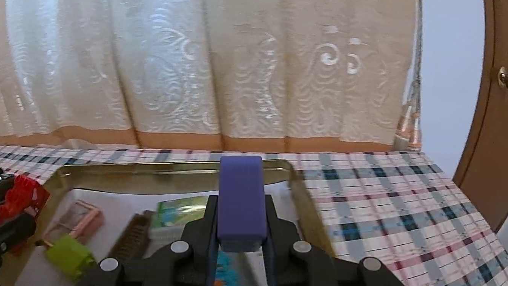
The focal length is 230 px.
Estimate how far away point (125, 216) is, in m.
0.228
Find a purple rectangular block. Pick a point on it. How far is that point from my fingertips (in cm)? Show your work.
Where the fingertips would meet: pixel (239, 206), depth ~ 12.9 cm
Purple rectangular block: pixel (242, 213), depth ~ 9.1 cm
Forward = object depth - fingertip depth = 9.1 - 12.9 = -3.8 cm
Right of the fingertips ~ 0.1 cm
Down from the fingertips ~ -0.8 cm
Straight-line distance = sqrt(forward**2 + right**2 + down**2) = sqrt((-3.8)**2 + 0.1**2 + (-0.8)**2) = 3.9 cm
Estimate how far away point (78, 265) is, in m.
0.133
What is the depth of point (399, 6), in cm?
22.9
